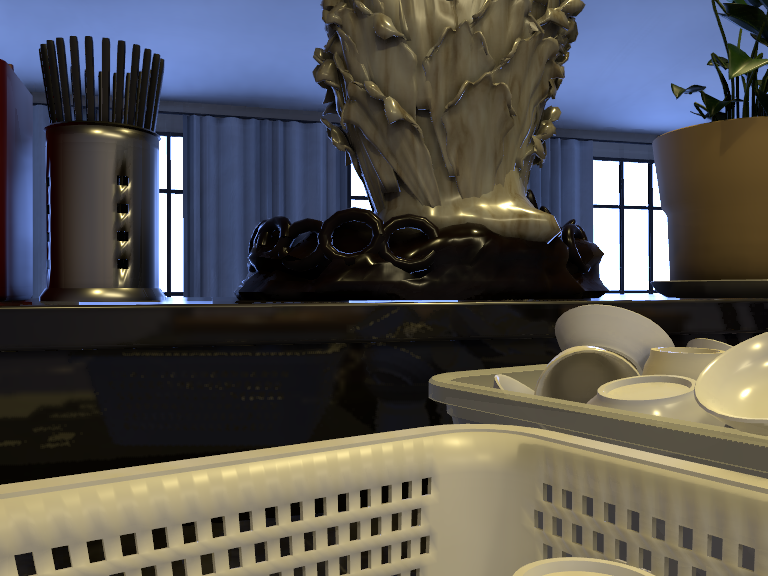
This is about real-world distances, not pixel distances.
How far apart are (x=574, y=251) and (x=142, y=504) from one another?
0.55 m

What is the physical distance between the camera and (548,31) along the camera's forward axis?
71.5 cm

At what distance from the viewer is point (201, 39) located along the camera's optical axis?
4634mm

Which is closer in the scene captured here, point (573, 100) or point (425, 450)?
point (425, 450)

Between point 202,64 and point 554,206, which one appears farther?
point 554,206

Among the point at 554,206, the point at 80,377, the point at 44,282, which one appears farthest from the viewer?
the point at 554,206

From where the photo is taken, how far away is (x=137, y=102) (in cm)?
73.4

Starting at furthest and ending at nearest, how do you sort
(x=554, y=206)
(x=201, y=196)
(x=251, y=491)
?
1. (x=554, y=206)
2. (x=201, y=196)
3. (x=251, y=491)

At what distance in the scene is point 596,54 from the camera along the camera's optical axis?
16.265 ft

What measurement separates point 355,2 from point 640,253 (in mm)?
7354

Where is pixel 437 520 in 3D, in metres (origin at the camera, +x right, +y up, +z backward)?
(0.023, -0.101, -0.303)

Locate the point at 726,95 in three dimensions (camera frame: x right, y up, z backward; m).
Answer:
(0.370, 0.208, -0.751)

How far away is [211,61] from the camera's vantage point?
5.08 meters

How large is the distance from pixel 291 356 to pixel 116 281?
0.772 feet

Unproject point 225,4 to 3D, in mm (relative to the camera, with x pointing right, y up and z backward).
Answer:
(-927, 1658, -4069)

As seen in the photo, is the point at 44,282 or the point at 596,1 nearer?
the point at 596,1

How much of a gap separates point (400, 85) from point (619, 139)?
24.072 feet

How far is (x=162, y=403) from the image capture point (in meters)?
0.48

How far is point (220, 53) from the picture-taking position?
4.91m

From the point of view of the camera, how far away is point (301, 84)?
5.65 m

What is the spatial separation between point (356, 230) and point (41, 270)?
5782 mm

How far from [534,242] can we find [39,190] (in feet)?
19.37

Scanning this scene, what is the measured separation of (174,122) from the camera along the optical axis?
6.15 metres
